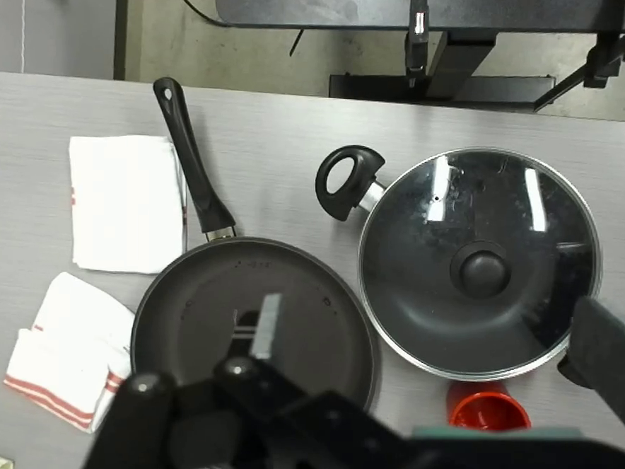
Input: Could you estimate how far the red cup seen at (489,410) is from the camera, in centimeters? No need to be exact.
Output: 64 centimeters or so.
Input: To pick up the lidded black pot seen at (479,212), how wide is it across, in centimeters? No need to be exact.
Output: I'd estimate 25 centimeters.
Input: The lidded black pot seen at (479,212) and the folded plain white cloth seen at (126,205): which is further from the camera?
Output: Farther: the folded plain white cloth
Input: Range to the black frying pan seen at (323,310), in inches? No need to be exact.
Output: It's 27 inches away.
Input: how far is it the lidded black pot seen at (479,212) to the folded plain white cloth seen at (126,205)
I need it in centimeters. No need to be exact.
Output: Around 45 centimeters, point to point.
